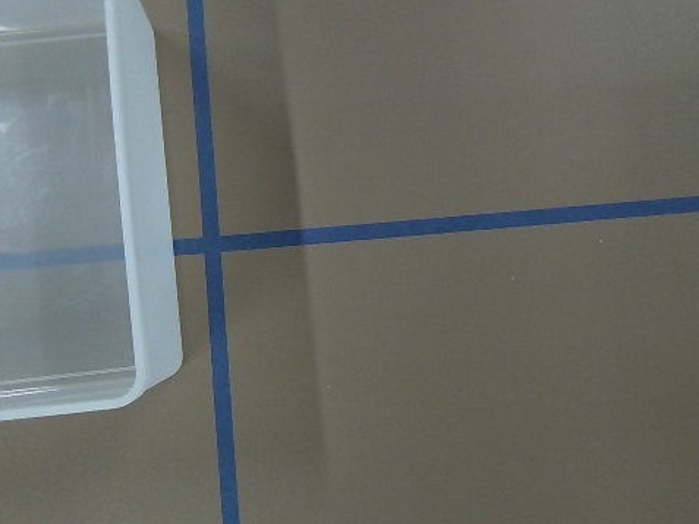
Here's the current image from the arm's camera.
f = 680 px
- Can you tell me which is farther away, the spot at pixel (230, 104) or the spot at pixel (164, 359)?
= spot at pixel (230, 104)
- How far does the spot at pixel (182, 223) lie from the point of view of this shot in inches?
= 16.9
- How far is the spot at pixel (563, 482) from the spot at pixel (164, 359) in inches?
= 9.7
